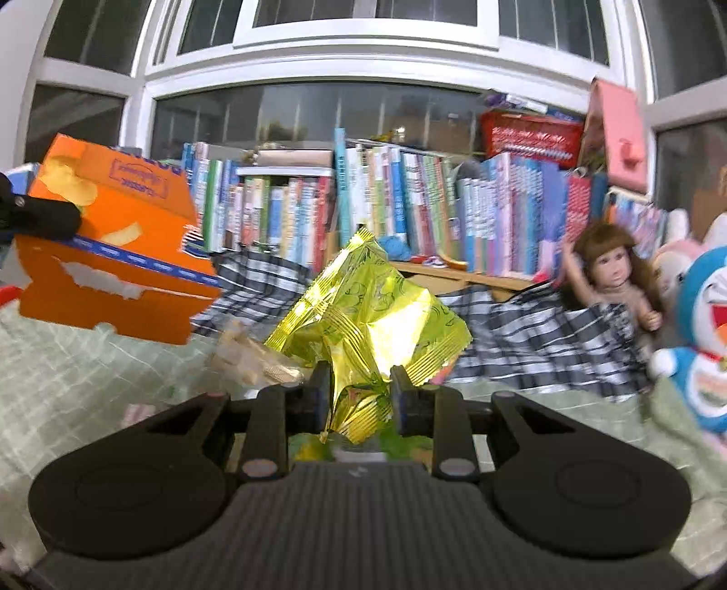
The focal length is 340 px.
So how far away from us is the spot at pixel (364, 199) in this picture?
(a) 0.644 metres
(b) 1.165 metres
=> a
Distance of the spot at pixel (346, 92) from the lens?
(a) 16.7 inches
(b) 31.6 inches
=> b
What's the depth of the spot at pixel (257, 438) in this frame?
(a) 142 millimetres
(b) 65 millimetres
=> b
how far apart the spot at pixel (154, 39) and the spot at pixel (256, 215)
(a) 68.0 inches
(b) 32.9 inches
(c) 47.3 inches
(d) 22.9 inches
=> b
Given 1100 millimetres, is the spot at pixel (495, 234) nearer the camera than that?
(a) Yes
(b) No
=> a
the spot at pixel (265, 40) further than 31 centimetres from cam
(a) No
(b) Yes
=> b
